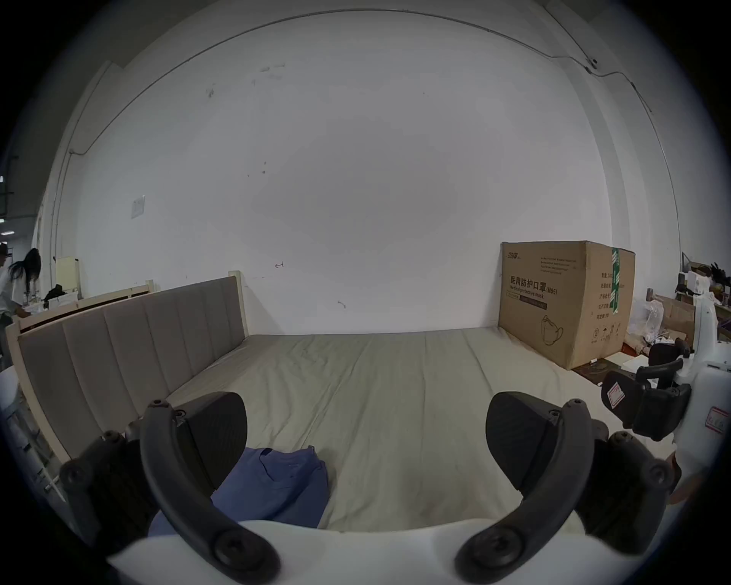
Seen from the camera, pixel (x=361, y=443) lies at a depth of 42 cm.
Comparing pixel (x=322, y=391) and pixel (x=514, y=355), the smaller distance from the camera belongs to pixel (x=322, y=391).
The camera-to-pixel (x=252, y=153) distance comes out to 98 cm.
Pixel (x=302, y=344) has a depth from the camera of 100 cm.
